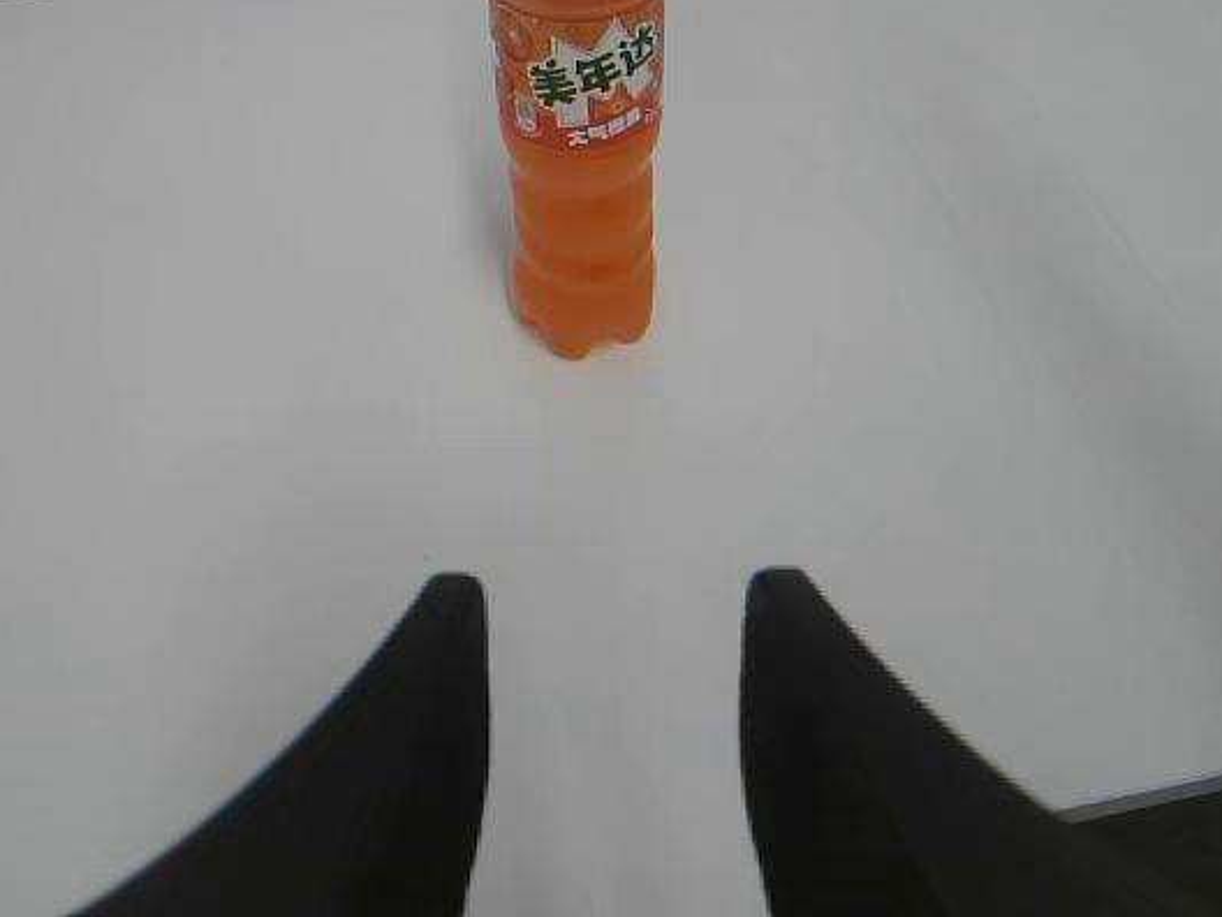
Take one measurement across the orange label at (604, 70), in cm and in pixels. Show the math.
Actual size ≈ 5.6 cm
Edges: (498, 75), (663, 68)
Size in pixels = √((663 - 498)² + (75 - 68)²) = 165 px
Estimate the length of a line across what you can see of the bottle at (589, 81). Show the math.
Actual size ≈ 5.6 cm
Edges: (498, 81), (660, 81)
Size in pixels = 660 - 498 = 162 px
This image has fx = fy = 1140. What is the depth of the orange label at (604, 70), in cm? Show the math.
Depth = focal length × actual size / size in pixels = 1140 × 5.6 / 165 = 38.7 cm
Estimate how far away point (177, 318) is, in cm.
49.0
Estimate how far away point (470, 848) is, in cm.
10.9
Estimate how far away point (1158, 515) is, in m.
0.412
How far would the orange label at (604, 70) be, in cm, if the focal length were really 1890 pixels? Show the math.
Depth = focal length × actual size / size in pixels = 1890 × 5.6 / 165 = 64.1 cm
